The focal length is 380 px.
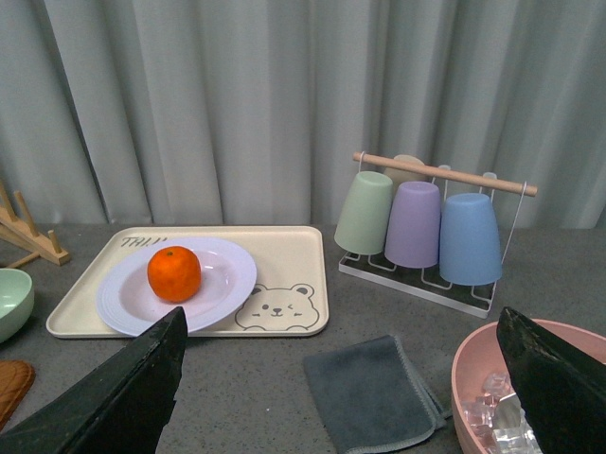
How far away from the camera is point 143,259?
60.1 centimetres

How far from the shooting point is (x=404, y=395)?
0.41 m

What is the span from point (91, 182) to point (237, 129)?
0.31 meters

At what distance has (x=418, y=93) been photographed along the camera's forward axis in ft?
2.11

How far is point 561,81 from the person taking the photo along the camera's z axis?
0.61 meters

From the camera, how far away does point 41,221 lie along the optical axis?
0.77 m

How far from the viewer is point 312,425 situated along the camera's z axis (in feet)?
1.27

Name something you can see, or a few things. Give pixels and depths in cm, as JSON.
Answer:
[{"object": "grey cloth", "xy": [369, 393], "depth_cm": 41.1}]

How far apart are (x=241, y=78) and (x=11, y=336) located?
0.49 meters

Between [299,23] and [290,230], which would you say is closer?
[299,23]

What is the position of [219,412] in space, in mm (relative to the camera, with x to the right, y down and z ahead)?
(-89, 193, 399)

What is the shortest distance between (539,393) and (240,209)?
68.8cm

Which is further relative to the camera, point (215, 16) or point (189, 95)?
point (189, 95)

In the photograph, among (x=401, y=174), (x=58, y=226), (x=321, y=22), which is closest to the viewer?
(x=401, y=174)

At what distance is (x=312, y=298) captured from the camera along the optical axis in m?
0.56

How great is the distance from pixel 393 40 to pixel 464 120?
0.19 m

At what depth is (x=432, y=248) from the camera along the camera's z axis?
0.52 meters

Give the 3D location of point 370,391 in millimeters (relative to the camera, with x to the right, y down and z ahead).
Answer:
(74, 176, 414)
